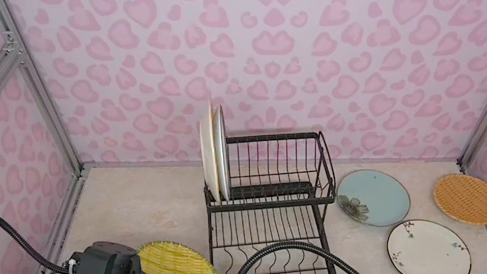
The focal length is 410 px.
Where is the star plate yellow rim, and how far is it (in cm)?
(207, 130), 72.5 cm
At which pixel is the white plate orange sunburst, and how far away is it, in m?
(223, 171), 0.917 m
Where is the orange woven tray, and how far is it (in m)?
(469, 200), 1.127 m
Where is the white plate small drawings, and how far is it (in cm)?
(426, 252), 102.4 cm
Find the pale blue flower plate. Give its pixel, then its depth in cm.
(375, 198), 113.2 cm
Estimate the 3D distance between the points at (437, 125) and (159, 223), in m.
0.831
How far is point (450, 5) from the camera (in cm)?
91.5
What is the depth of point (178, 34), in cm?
96.5
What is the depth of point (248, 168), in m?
0.934
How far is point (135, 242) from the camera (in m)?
1.062
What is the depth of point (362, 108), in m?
1.126
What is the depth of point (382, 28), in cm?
95.5
